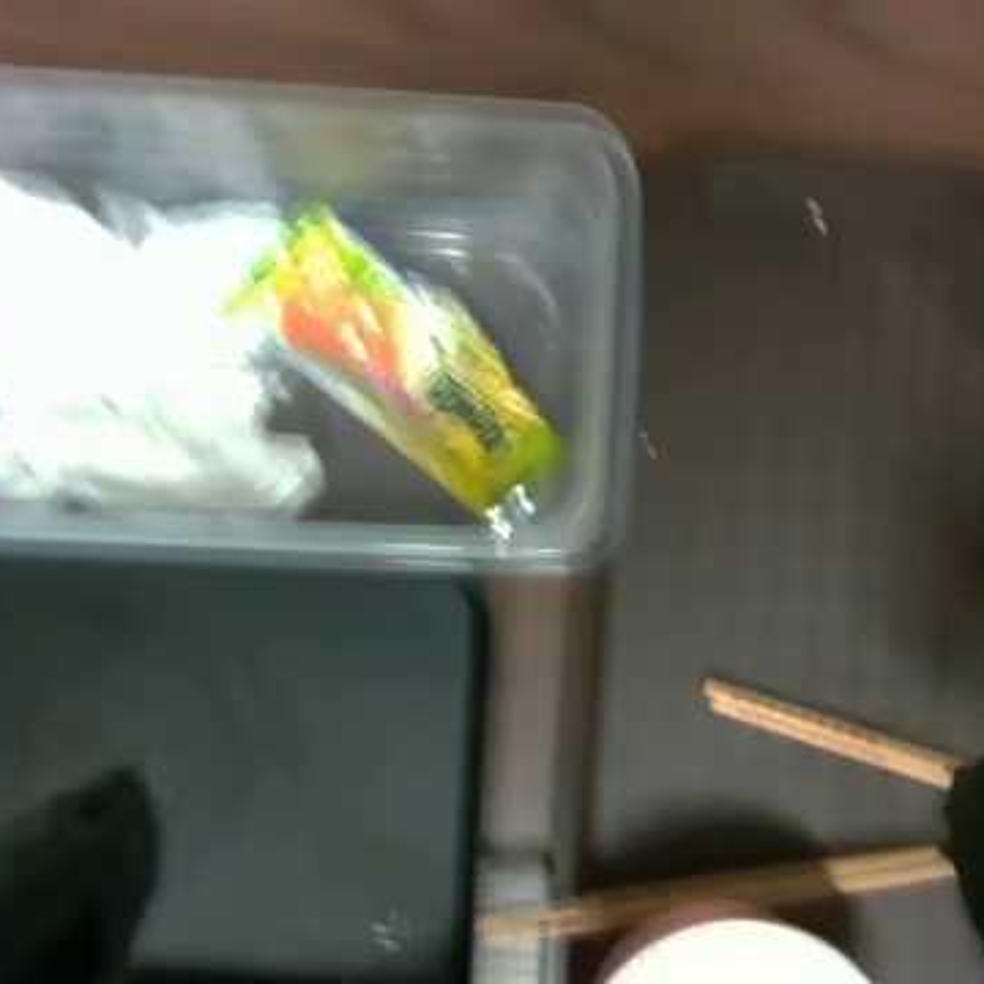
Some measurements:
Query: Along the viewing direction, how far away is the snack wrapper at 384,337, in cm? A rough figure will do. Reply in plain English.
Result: Close to 34 centimetres.
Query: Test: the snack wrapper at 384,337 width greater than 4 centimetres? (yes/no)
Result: Yes
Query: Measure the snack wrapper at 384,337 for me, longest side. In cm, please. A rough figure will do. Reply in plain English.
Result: Around 13 centimetres, longest side.
